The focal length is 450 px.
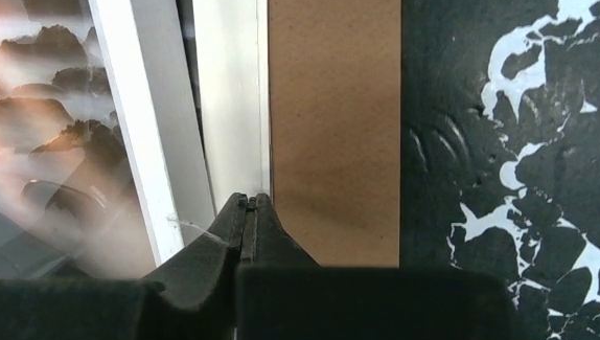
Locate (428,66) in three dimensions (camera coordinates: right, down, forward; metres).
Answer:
(0.038, -0.031, 0.137)

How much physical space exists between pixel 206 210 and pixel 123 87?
57mm

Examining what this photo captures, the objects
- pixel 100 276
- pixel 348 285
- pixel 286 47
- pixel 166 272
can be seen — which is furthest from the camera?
pixel 100 276

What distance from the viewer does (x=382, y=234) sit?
16.5cm

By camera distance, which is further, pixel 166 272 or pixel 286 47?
pixel 286 47

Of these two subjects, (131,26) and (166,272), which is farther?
(131,26)

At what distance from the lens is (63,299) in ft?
0.11

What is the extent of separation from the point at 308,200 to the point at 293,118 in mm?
32

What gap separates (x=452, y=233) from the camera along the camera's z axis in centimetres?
16.0

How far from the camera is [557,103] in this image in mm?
133

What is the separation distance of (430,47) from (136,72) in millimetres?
87

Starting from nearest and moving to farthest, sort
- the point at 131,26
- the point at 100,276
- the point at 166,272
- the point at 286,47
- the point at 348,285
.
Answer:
the point at 348,285
the point at 166,272
the point at 131,26
the point at 286,47
the point at 100,276

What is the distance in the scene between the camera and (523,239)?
15.5cm

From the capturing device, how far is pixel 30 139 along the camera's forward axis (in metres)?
0.19

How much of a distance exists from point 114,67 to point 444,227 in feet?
0.39

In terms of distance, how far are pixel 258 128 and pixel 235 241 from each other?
64mm

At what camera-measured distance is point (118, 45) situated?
4.91 inches

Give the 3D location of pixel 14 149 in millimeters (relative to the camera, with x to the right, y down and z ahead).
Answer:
(-126, -9, 190)

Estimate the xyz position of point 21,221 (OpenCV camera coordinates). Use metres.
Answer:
(-0.134, 0.025, 0.211)

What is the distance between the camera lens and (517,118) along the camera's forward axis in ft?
0.45

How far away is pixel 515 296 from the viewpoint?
0.17 metres

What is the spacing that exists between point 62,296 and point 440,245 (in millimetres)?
148
